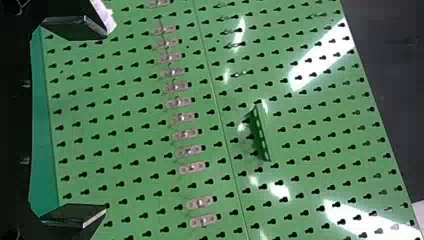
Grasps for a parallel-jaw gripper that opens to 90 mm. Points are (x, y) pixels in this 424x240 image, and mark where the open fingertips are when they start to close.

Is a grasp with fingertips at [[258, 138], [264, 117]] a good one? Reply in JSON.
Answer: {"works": false, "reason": "slips"}

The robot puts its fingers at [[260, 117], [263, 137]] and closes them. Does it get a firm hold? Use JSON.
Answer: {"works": false, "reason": "too_narrow"}

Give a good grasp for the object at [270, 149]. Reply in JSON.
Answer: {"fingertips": [[252, 136], [271, 122]]}

